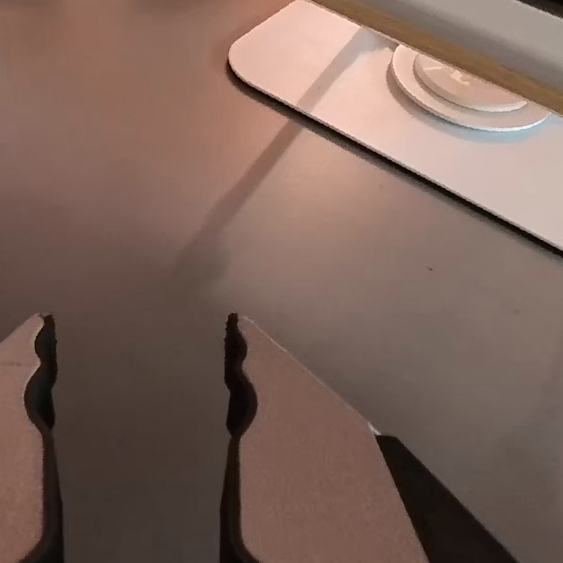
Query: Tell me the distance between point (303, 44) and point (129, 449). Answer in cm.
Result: about 26.1 cm
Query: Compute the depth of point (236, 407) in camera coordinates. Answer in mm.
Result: about 108 mm
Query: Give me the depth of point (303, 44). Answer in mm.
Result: about 344 mm
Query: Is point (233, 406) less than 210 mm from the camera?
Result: yes
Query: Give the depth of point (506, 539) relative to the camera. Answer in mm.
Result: about 187 mm
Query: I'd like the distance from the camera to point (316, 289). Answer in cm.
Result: about 23.5 cm
